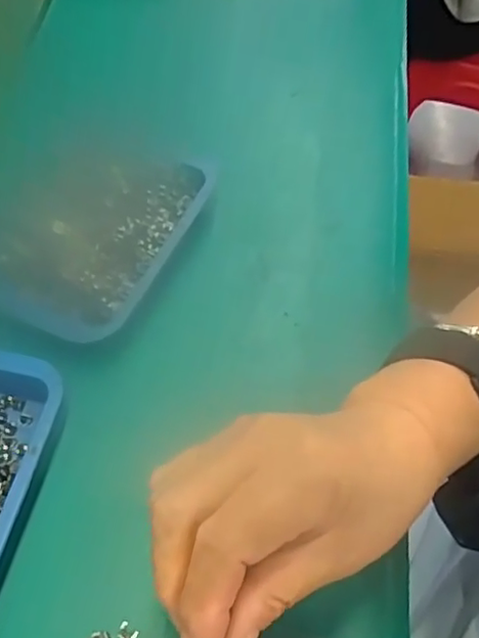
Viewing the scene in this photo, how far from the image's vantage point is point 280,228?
415 millimetres

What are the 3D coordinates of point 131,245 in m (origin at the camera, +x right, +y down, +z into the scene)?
(-0.065, -0.042, 0.364)

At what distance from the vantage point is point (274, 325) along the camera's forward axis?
1.208 feet

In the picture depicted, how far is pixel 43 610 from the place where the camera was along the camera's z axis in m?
0.274

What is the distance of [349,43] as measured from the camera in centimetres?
67.7

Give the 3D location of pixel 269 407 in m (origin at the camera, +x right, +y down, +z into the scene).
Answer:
(0.016, 0.051, 0.340)

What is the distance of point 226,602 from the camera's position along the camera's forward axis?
0.184 metres

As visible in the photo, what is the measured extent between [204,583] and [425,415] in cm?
12.1

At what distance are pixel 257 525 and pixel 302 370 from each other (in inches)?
6.84

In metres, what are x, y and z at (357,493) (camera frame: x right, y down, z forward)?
(0.039, 0.060, 0.203)

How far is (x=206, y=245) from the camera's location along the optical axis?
409 millimetres

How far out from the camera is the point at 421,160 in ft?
5.261

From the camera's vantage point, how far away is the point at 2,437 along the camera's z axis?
12.54 inches

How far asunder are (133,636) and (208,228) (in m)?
0.261

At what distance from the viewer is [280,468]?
7.51 inches

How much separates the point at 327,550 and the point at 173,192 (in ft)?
0.842

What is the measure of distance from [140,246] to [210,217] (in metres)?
0.080
